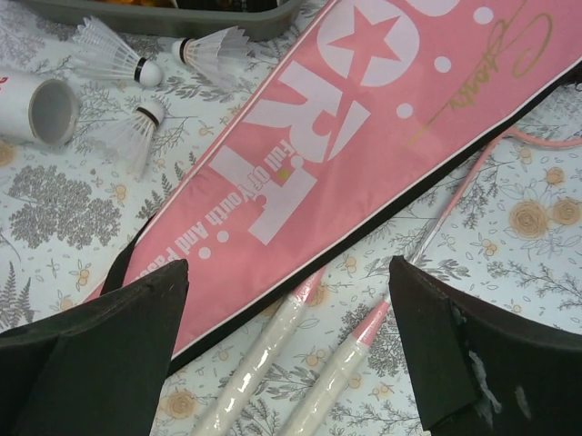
[request] Gripper needs to go left or right to reach the white shuttlecock at pixel (x=215, y=54)?
1. right
2. left
[reply] 2
[request] What is the projected distance from the fingertips to the bag at pixel (x=391, y=90) along the approach direction?
1. 494 millimetres
2. 251 millimetres
[reply] 2
[request] need to line the fingers up with the grey tray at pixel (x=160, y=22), which way, left or right?
1. right
2. left
[reply] 2
[request] Along the approach vector, what's the offset from the TCP to the grey tray?
1. 119 millimetres
2. 301 millimetres
3. 189 millimetres
4. 480 millimetres
[reply] 2
[request] From the wrist camera, does the bag at pixel (x=391, y=90) show up left or right of the gripper?
1. left
2. right
[reply] 2
